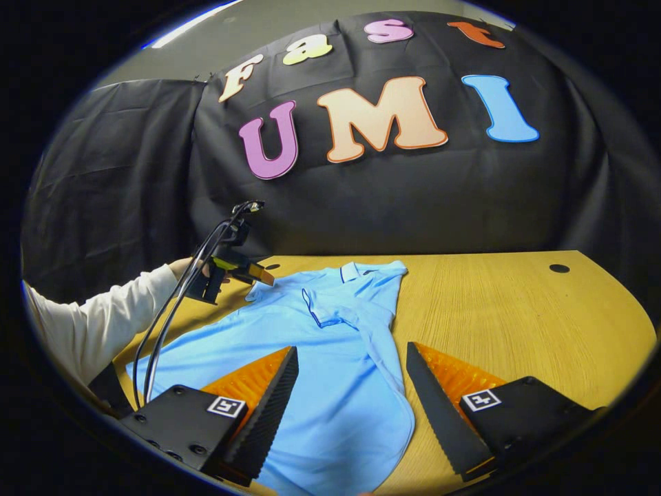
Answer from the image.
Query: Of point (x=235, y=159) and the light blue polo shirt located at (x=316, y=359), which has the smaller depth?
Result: the light blue polo shirt located at (x=316, y=359)
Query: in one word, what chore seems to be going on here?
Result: folding
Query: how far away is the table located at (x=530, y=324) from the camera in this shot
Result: 20.0 centimeters
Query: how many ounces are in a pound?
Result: 16 ounces
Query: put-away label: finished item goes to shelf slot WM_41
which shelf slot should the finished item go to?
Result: WM_41
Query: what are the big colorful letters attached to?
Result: a black cloth backdrop
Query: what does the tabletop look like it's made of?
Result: wood or wood laminate
